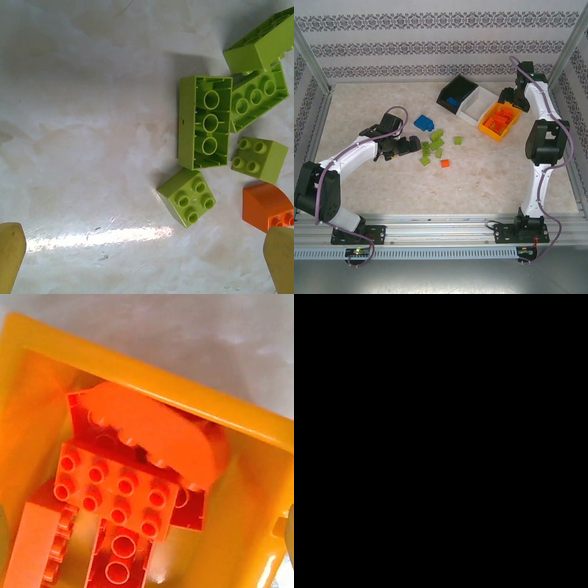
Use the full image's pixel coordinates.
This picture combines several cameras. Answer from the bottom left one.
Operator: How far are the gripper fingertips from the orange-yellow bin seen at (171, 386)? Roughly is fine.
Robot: 4cm
